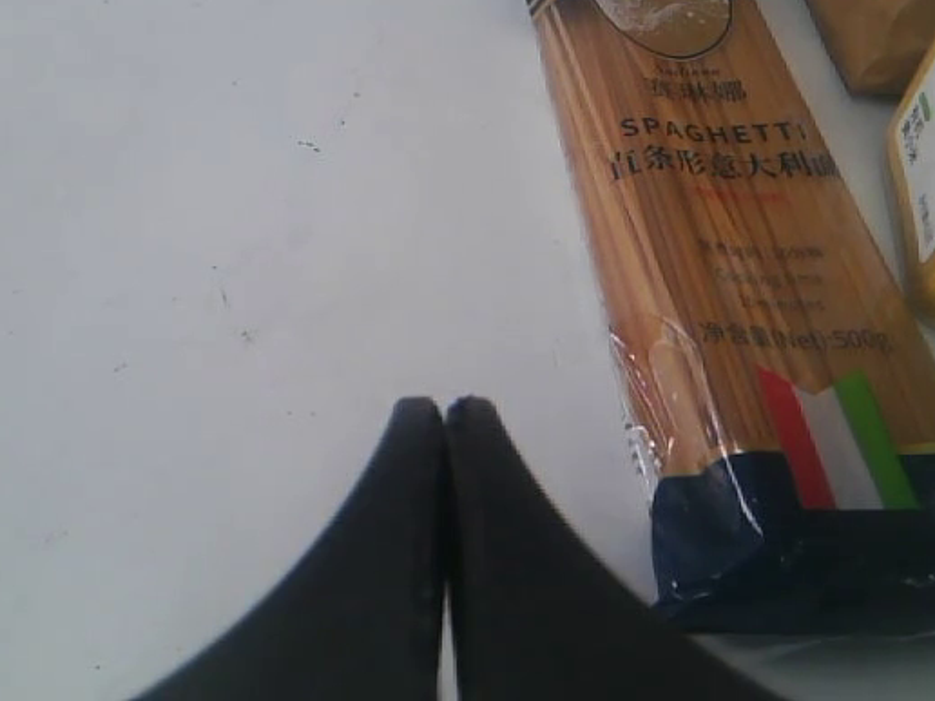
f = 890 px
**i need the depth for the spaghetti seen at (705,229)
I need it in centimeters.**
22

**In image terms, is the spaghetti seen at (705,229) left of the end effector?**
no

